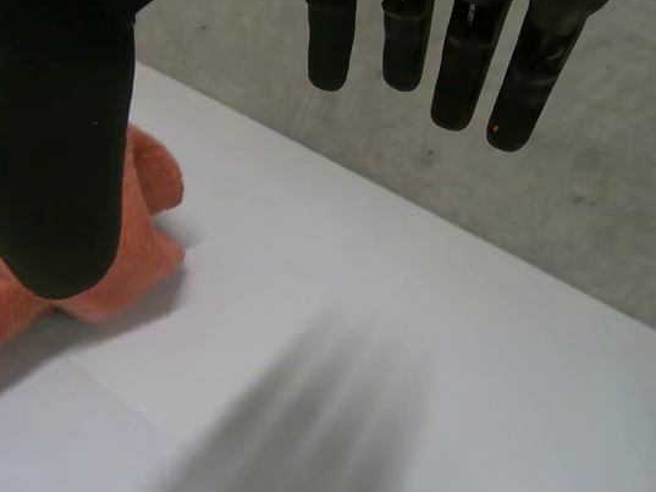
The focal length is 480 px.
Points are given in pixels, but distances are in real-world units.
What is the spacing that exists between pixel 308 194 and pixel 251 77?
27.9 centimetres

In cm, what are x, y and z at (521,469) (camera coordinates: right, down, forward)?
(12.2, 14.1, 30.9)

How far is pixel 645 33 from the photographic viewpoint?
0.550m

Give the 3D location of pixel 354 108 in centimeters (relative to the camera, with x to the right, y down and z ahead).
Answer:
(4.0, -20.5, 71.0)

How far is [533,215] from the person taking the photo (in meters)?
0.659

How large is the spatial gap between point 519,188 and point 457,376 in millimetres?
375

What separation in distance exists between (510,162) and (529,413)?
38.4 centimetres

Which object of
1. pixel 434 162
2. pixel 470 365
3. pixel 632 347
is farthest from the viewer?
pixel 434 162

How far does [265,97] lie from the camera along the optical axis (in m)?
0.759

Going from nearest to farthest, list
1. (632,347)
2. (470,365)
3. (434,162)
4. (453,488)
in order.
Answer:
(453,488) → (470,365) → (632,347) → (434,162)

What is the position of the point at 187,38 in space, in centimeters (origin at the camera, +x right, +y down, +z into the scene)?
(-23.4, -34.6, 78.3)

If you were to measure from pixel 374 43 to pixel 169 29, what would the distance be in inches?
14.30

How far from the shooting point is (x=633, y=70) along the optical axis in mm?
565

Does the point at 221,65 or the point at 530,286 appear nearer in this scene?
the point at 530,286

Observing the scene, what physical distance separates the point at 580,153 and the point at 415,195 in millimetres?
222

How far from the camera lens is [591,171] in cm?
61.5

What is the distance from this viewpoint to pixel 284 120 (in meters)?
0.759

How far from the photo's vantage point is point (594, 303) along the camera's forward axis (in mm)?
628

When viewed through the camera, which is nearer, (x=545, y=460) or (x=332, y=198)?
(x=545, y=460)

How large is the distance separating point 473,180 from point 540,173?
3.40 inches

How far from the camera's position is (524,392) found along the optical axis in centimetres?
38.2

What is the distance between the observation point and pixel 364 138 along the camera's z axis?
28.25 inches

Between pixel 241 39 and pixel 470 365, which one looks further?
pixel 241 39
